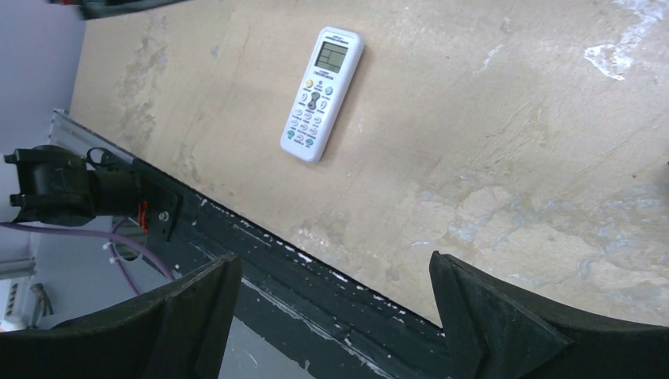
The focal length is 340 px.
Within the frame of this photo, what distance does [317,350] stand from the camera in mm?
354

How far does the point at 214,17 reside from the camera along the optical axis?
449mm

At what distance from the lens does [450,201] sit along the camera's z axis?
300 millimetres

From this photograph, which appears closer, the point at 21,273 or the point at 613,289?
the point at 613,289

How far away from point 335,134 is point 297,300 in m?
0.18

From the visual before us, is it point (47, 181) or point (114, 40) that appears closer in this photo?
point (47, 181)

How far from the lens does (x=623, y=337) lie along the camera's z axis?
0.05 m

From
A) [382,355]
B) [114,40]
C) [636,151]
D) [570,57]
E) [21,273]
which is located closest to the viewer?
[636,151]

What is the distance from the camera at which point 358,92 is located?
345 mm

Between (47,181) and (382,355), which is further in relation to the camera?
(47,181)

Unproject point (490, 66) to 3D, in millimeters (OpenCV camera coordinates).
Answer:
(131, -103, 286)

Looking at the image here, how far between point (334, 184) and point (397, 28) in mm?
162

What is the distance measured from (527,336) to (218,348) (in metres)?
0.10

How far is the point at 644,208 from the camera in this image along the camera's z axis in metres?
0.23

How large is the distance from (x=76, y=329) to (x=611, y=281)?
309mm

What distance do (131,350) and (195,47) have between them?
477 mm

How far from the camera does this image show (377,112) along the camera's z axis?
0.34 m

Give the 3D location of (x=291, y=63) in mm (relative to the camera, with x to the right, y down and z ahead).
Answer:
(-48, -140, 386)

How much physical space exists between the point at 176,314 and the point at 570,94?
0.975ft

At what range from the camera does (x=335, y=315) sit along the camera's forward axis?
1.149 ft

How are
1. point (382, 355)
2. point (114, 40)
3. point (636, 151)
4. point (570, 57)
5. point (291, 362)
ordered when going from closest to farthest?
point (636, 151) → point (570, 57) → point (382, 355) → point (291, 362) → point (114, 40)

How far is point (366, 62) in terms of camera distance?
341 millimetres

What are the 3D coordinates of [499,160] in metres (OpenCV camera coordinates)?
(0.136, -0.024, 0.281)
